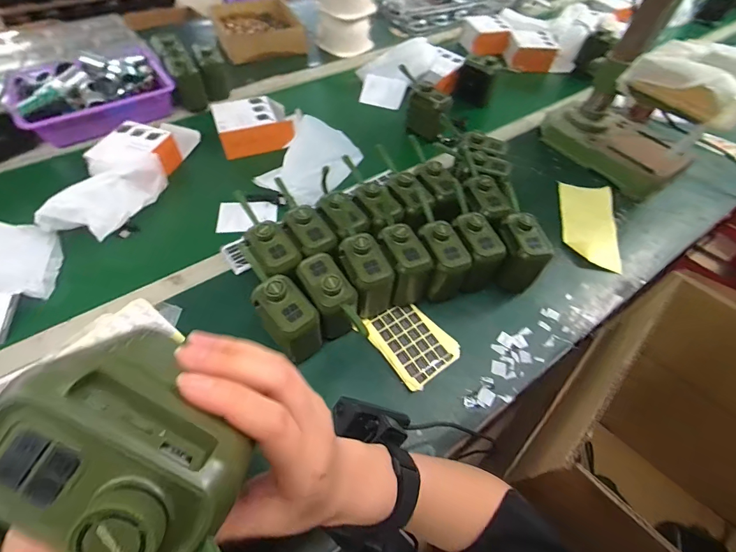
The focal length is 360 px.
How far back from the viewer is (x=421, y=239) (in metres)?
0.514

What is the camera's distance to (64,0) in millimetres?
1748

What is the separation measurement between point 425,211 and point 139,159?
48.2 centimetres

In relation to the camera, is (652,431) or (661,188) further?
(652,431)

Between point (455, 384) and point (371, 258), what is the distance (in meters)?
0.202

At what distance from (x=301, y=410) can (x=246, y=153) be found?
67.4cm

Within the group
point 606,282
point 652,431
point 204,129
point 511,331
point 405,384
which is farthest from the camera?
point 652,431

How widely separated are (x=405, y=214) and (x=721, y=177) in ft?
2.121

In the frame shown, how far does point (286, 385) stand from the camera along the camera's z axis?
0.177 meters

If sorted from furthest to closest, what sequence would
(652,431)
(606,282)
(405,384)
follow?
1. (652,431)
2. (606,282)
3. (405,384)

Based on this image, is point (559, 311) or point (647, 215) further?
point (647, 215)

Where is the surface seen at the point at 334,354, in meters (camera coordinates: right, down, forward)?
(-0.046, 0.108, 0.498)

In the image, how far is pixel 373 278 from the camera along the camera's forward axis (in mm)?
458

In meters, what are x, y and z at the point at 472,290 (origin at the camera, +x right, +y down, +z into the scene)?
(0.161, 0.023, 0.555)

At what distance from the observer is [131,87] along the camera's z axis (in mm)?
727

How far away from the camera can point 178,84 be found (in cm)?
75.0

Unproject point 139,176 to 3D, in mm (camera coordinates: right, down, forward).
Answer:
(-379, -165, 599)

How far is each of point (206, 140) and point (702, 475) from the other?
115.1 cm

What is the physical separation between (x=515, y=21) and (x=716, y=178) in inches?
26.52

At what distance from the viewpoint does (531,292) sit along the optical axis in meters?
0.559

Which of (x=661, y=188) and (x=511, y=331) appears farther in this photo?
(x=661, y=188)

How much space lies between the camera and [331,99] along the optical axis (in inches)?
37.93

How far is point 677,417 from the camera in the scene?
79.7cm
